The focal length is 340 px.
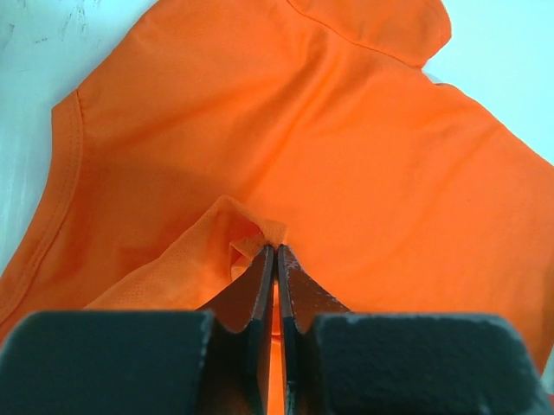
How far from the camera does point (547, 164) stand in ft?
1.21

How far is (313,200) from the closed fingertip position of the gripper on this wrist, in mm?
119

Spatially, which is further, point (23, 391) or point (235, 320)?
point (235, 320)

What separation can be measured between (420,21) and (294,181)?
0.544 feet

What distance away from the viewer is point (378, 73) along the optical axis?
26.0 centimetres

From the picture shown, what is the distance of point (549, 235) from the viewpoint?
1.277 feet

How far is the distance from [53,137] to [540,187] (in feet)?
1.49

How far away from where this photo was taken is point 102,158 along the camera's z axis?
0.20 metres

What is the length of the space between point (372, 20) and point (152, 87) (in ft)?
0.56

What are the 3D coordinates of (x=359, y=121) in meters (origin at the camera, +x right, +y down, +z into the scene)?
(0.066, -0.072, 0.265)

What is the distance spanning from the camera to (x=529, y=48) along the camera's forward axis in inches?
13.38

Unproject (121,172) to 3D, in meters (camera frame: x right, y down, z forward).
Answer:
(-0.092, -0.025, 0.205)

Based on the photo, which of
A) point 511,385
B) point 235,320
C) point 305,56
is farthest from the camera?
point 305,56

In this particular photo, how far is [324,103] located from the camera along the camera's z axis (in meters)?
0.25

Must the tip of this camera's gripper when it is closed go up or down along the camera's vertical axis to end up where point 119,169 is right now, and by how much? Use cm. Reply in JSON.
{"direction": "up", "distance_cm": 4.4}

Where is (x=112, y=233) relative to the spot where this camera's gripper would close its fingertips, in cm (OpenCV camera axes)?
(-9.6, -0.5, 5.7)

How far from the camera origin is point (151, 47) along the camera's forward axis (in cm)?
20.0

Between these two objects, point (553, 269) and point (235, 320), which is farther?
point (553, 269)

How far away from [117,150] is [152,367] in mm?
196

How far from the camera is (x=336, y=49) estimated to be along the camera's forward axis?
246 millimetres

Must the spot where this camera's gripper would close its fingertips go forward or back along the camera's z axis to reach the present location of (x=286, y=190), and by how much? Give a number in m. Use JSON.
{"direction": "forward", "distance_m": 0.101}

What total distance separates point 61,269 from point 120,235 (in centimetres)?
3.6

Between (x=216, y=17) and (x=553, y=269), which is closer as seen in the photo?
(x=216, y=17)

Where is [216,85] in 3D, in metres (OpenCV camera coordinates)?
(-0.037, -0.082, 0.218)

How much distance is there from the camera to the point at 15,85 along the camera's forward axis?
0.594 ft

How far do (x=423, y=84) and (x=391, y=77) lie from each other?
0.108 ft

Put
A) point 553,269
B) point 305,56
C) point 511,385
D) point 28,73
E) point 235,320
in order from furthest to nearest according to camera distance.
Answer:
1. point 553,269
2. point 305,56
3. point 28,73
4. point 235,320
5. point 511,385
